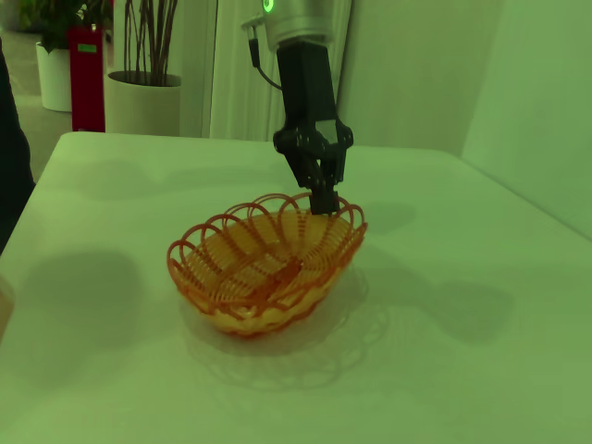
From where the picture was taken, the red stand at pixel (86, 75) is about 315.6 cm away.
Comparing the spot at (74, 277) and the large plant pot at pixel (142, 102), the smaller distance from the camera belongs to the spot at (74, 277).
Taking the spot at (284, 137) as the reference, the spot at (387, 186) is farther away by 28.1 cm.
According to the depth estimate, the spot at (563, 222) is 69.7 cm from the camera.
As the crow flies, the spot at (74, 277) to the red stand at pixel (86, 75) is 302.3 cm.
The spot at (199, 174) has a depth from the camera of 70.4 cm.
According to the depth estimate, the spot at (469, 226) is 65.3 cm from the camera.
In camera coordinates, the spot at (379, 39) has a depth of 148.0 cm.
